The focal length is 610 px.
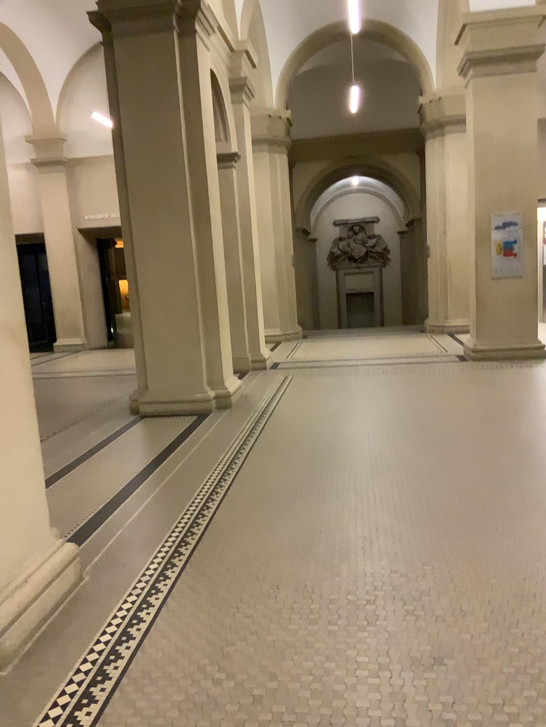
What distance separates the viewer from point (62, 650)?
2.41 meters

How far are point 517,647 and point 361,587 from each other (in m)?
0.70

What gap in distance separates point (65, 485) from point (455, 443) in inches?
116

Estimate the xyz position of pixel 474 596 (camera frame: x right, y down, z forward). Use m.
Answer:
(0.87, 1.04, 2.60)

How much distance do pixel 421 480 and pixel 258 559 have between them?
1440 mm

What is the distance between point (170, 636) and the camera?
246cm

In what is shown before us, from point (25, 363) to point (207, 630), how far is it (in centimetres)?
141

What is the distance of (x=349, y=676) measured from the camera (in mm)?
2158

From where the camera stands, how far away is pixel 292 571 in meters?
2.93

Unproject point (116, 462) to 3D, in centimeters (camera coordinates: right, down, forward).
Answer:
(-122, 84, 475)

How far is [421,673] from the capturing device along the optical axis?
7.06 feet

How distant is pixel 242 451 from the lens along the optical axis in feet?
15.9

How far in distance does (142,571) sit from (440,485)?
196 cm

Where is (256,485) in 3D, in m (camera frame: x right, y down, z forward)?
(-0.11, 0.89, 4.12)

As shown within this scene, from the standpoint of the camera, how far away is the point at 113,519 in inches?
144

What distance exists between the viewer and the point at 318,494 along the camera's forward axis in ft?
12.8

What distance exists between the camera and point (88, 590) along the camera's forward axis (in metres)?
2.87
